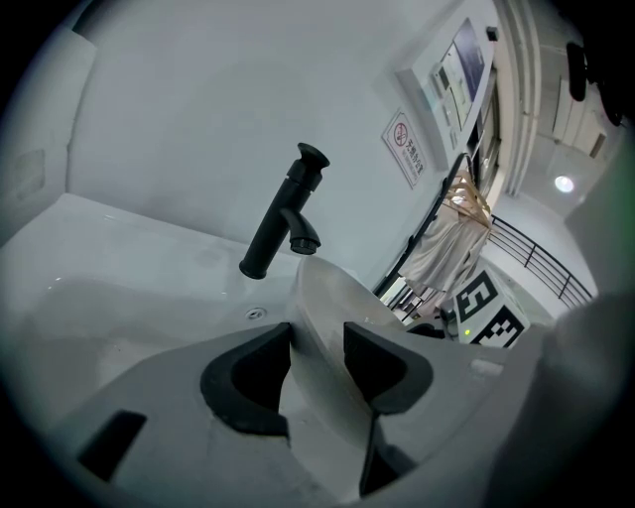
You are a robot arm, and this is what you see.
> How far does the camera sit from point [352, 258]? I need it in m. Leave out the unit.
0.484
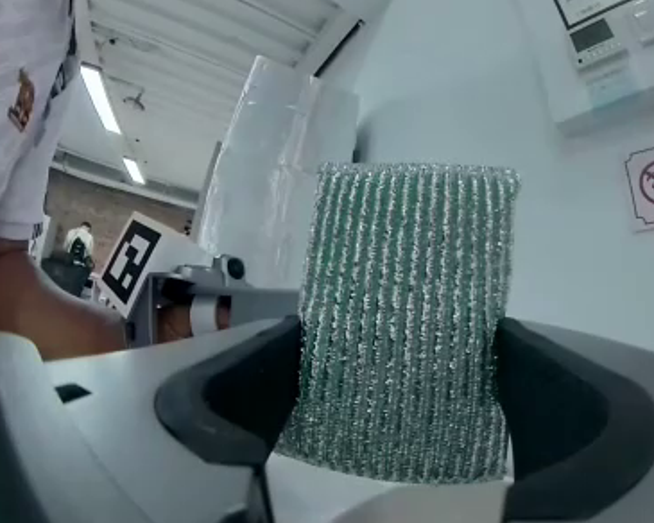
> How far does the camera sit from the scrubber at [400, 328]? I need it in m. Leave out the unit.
0.093
